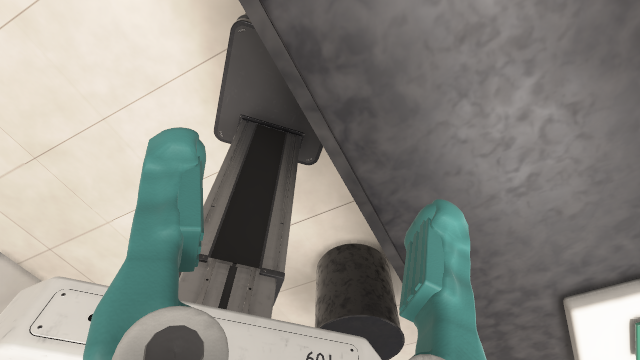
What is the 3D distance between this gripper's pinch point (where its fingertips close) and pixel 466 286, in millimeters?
56

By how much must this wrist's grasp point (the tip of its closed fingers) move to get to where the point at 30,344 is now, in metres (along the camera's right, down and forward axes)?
(-0.246, 0.138, 0.183)

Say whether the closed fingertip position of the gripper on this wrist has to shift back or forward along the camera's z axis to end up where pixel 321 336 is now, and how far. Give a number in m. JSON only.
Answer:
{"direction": "forward", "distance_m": 0.275}

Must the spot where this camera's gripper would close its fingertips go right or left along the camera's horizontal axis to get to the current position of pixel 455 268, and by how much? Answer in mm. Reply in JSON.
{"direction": "right", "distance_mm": 41}

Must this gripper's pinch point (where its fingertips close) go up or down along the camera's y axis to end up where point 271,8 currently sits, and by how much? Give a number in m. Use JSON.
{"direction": "up", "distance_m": 0.227}

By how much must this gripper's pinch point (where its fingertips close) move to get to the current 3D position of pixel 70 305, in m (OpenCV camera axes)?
(-0.236, 0.116, 0.217)

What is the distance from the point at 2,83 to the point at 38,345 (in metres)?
1.665

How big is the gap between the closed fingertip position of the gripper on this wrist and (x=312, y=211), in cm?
172.0

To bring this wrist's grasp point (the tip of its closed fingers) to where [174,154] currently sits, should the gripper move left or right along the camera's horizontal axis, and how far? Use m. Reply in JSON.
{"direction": "left", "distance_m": 0.038}

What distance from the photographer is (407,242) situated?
0.125m

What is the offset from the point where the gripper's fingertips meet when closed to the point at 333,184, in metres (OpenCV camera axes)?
(0.068, 0.018, 1.611)

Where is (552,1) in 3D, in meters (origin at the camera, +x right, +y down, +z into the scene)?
(0.297, -0.228, 0.455)

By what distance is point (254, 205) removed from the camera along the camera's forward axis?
91.9 cm

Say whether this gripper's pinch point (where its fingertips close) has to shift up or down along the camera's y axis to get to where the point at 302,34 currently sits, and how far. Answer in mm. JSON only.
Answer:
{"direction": "up", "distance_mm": 201}

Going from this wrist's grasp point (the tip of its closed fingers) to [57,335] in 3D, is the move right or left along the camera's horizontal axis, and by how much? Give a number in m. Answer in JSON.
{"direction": "left", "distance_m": 0.231}

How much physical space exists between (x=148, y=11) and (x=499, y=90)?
127.7 centimetres

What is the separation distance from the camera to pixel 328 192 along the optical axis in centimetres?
176.3

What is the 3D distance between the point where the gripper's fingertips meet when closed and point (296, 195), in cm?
165.9

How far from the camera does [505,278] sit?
2.495ft

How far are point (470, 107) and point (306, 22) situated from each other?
0.273 m
